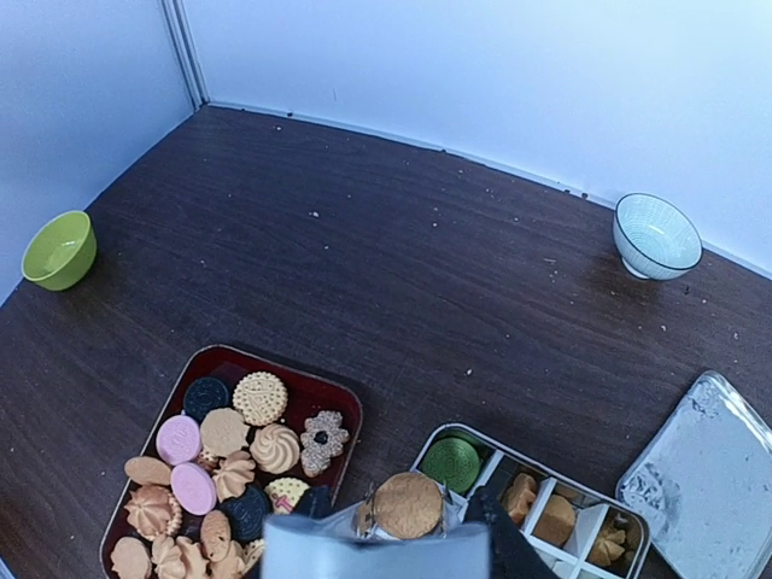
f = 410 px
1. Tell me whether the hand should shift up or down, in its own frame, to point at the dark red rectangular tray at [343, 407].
Shift down.
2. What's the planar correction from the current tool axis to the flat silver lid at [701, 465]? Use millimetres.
Shift 286 mm to the right and 178 mm down.
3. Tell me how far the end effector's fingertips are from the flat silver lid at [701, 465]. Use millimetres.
Approximately 361 mm.
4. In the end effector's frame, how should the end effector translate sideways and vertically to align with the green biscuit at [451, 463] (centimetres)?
In the end effector's frame, pointing the fingers straight at the green biscuit at [451, 463] calls for a shift of 4.0 cm to the right and 13.5 cm down.
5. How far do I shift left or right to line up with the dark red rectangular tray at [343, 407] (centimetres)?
Just about 4.2 cm to the left.
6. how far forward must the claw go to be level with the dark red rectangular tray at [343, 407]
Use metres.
Still 0.194 m.
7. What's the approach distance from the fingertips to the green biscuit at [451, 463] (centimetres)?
13.4 cm.
